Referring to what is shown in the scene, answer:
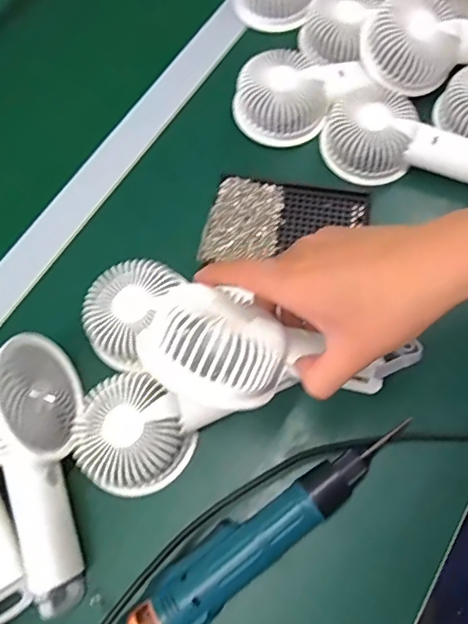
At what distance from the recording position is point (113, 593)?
402mm

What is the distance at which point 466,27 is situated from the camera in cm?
44.7

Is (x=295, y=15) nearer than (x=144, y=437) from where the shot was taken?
No

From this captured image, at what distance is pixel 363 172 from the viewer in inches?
18.38

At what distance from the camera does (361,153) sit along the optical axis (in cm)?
45.9

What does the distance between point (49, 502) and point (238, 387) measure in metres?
0.17

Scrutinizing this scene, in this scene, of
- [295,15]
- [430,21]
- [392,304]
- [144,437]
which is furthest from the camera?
[295,15]

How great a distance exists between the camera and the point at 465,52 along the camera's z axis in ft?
1.49

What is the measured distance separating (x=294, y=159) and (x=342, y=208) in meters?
0.08

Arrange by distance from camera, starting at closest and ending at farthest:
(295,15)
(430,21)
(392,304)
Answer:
(392,304) < (430,21) < (295,15)

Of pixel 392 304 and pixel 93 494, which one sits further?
pixel 93 494

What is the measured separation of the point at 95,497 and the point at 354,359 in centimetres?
23.2

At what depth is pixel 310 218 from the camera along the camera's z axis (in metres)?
0.46

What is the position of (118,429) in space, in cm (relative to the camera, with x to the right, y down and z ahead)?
(-7.8, 8.2, 39.7)

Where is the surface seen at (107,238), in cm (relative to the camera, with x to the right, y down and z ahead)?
(-12.1, -7.6, 55.5)

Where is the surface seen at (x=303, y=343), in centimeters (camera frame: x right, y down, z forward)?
(4.8, 2.0, 34.8)

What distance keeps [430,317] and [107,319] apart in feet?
0.82

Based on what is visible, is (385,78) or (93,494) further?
(385,78)

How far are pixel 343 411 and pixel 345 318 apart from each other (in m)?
0.16

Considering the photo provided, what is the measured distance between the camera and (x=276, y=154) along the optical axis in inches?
20.09

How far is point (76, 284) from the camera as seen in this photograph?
0.55m

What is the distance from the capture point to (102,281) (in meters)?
0.44
